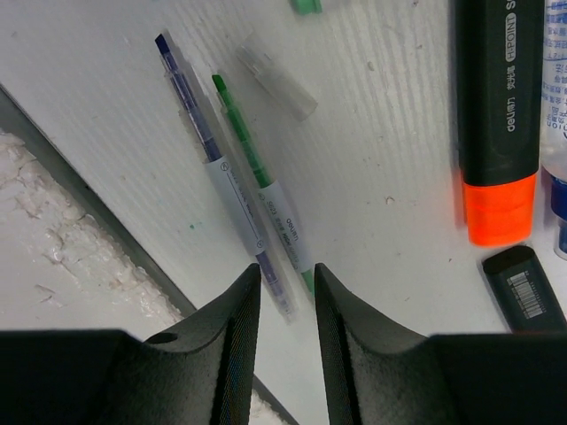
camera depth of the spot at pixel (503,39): 10.8 cm
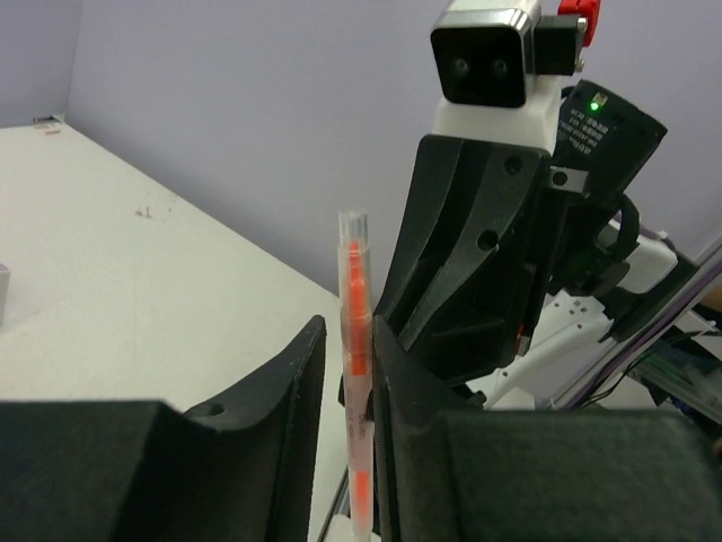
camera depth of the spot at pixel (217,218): 81.0 cm
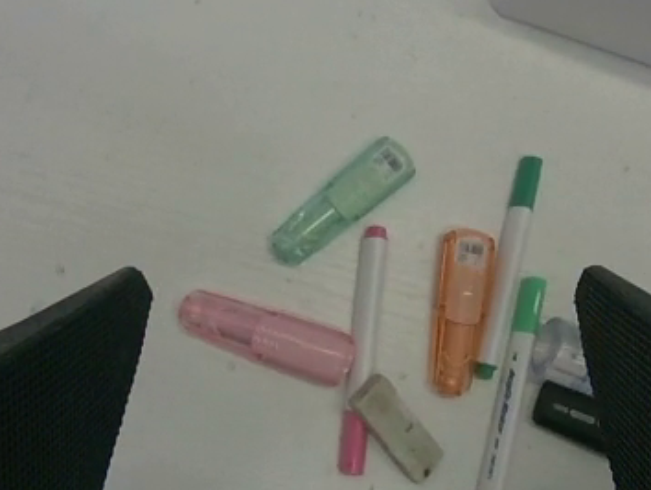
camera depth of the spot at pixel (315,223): 35.9 cm
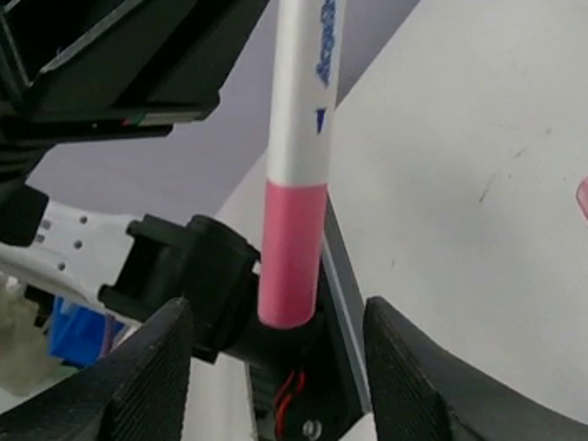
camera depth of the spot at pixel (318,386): 44.9 cm
